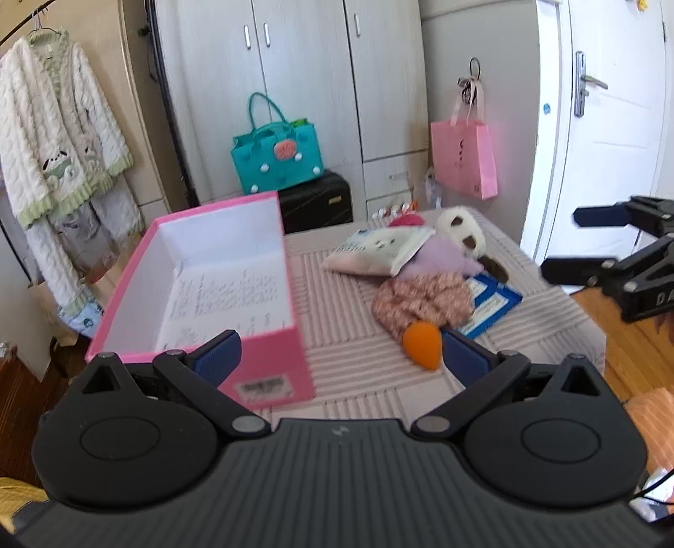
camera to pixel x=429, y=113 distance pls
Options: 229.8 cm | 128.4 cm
128.4 cm
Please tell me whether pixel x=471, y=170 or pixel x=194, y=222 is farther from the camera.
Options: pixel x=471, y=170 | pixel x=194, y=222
pixel x=471, y=170
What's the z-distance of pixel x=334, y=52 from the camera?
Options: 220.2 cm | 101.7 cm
101.7 cm
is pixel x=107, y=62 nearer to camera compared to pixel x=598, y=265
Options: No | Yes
No
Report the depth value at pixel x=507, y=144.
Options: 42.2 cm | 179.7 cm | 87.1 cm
87.1 cm
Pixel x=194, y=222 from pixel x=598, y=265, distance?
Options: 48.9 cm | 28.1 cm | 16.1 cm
48.9 cm
